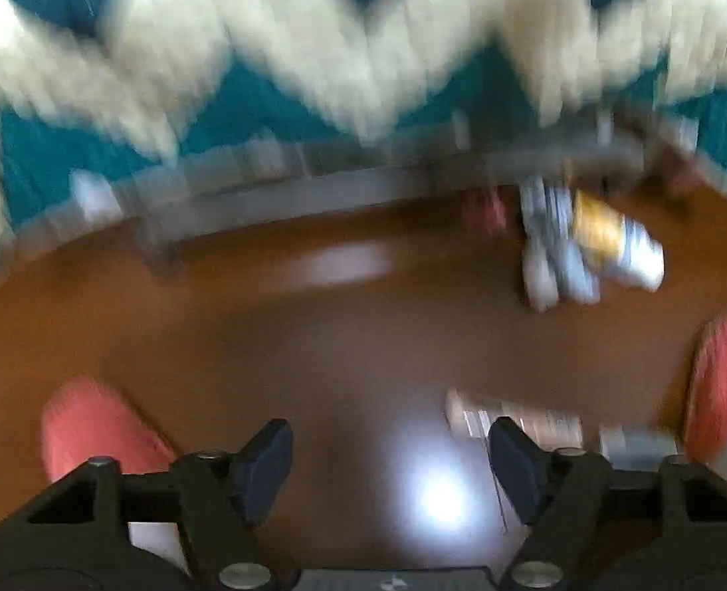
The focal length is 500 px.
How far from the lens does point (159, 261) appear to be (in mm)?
525

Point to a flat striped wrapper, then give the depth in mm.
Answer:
(549,425), 503 mm

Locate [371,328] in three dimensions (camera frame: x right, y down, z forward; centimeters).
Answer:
(0.9, 3.4, 52.3)

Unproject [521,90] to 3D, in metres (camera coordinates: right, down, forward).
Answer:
(0.106, -0.141, 0.307)

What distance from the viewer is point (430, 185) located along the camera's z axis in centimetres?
47.4

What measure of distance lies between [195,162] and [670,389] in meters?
0.58

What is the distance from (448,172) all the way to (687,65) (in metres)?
0.25

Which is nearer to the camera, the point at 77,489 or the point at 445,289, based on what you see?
the point at 77,489

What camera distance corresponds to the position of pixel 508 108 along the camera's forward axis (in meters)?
0.33

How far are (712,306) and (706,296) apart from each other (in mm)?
18

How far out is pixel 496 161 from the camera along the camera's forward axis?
18.58 inches

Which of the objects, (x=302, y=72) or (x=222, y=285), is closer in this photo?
(x=302, y=72)

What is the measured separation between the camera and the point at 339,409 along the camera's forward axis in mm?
496

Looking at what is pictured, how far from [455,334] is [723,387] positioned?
1.078 ft

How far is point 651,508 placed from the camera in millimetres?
72

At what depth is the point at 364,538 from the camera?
0.46 m

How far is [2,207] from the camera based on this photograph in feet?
0.86

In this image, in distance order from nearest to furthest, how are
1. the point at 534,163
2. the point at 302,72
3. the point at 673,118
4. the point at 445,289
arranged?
1. the point at 302,72
2. the point at 673,118
3. the point at 534,163
4. the point at 445,289
